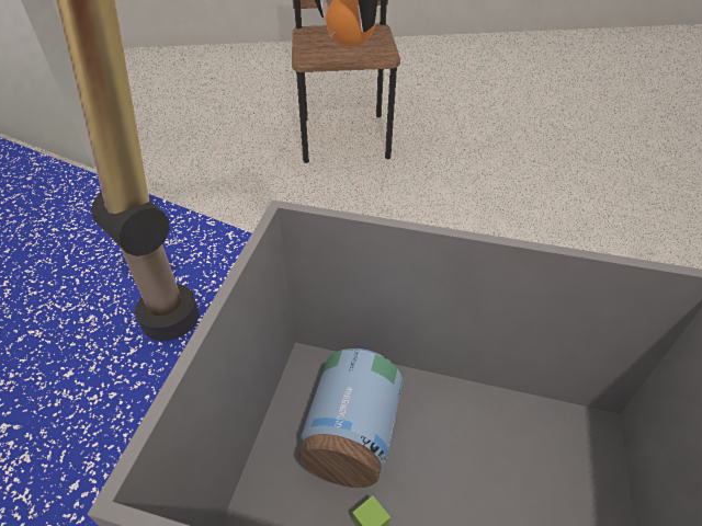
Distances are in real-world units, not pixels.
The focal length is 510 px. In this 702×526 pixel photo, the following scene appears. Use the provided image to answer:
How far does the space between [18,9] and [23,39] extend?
0.431 ft

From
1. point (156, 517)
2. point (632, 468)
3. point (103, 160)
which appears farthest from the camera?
point (632, 468)

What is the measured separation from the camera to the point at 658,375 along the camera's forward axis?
497 mm

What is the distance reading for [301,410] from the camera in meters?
0.571

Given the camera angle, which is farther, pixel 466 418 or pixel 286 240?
pixel 466 418

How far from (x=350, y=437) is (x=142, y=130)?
2.473m

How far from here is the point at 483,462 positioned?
1.741 ft

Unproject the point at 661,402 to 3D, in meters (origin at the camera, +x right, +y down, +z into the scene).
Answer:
(0.288, 0.130, 0.480)

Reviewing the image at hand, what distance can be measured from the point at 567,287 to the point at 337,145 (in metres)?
2.079

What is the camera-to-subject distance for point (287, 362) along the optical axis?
0.616m

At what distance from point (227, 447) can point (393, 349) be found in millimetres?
220

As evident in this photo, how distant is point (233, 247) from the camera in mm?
764

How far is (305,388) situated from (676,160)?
94.38 inches

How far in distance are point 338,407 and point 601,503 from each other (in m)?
0.276

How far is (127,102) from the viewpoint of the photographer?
0.456 meters

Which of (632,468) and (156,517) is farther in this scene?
(632,468)

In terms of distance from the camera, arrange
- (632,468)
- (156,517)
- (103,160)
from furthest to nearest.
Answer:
1. (632,468)
2. (103,160)
3. (156,517)

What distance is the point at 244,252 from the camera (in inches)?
17.30

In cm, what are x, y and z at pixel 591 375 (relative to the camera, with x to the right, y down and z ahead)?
(25.1, 11.8, 53.8)

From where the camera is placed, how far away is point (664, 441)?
463mm

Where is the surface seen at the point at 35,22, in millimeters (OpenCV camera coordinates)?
(-1182, -900, 1861)

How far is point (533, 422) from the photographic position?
563 mm
